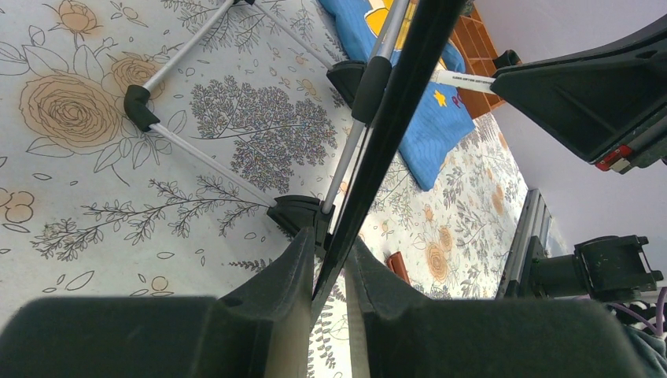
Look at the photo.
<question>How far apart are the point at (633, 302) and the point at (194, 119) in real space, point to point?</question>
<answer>about 56.7 centimeters</answer>
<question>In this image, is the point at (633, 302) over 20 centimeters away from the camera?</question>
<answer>yes</answer>
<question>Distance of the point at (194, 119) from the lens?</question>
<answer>about 20.8 centimeters</answer>
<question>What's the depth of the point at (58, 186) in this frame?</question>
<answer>about 14.9 centimeters</answer>
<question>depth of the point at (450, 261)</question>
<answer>about 37.9 centimeters</answer>
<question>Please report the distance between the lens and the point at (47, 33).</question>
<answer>about 16.5 centimeters</answer>
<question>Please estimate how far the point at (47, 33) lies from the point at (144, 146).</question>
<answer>about 6.8 centimeters</answer>
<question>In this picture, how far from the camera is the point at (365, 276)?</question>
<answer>about 9.0 centimeters</answer>
